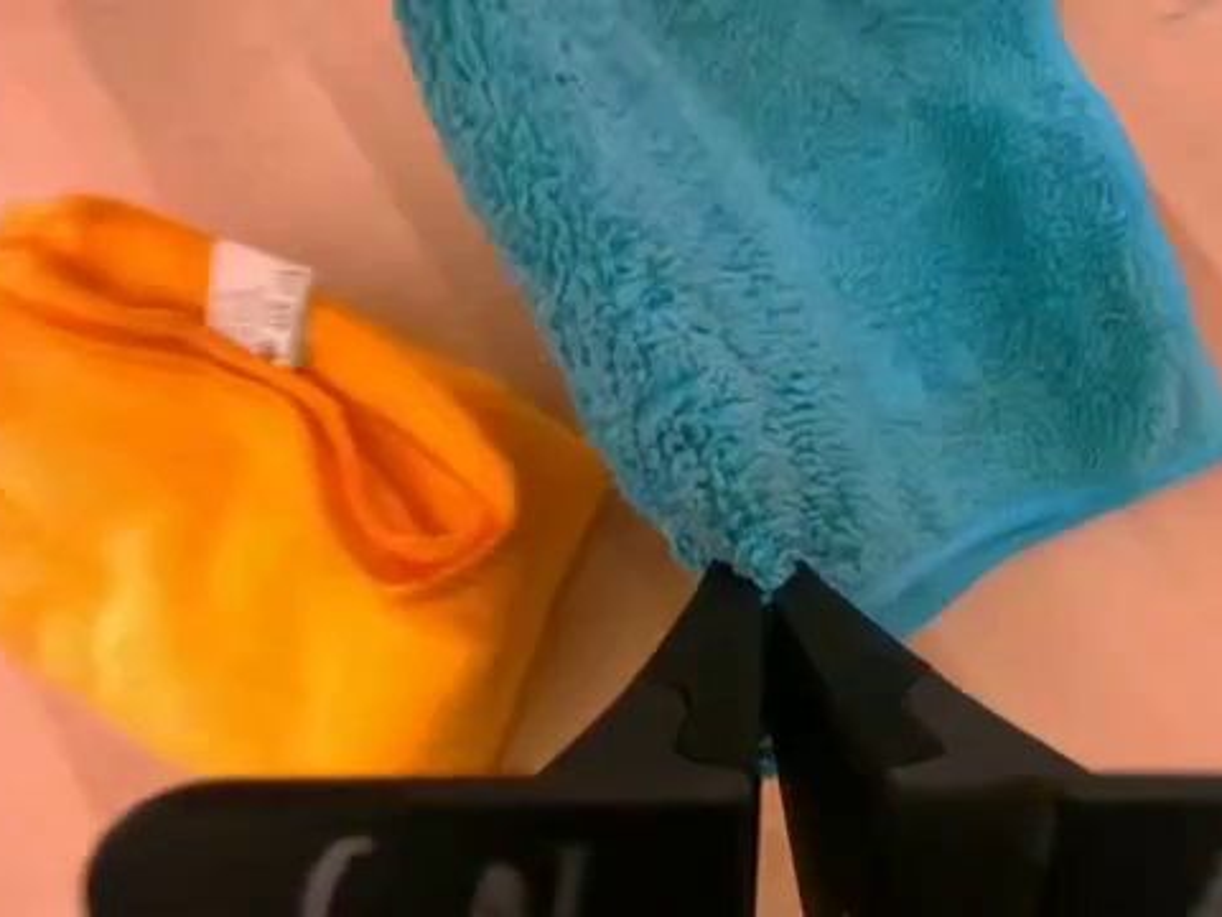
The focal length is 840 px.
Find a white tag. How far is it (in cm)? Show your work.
Location: (258, 281)
Opposite edges: (253, 352), (263, 253)
Span in the image = √((263 − 253)² + (352 − 253)²) = 100 px
Real span ≈ 2.0 cm
Distance from the camera = focal length × real span ÷ span in the image = 840 × 2.0 ÷ 100 = 16.8 cm
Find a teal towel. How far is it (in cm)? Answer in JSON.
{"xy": [808, 192], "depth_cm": 16.5}
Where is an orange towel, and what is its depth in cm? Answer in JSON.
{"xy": [258, 543], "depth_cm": 17.1}
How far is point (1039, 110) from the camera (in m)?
0.167
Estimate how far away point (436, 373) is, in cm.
17.2
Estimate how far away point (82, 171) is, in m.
0.207
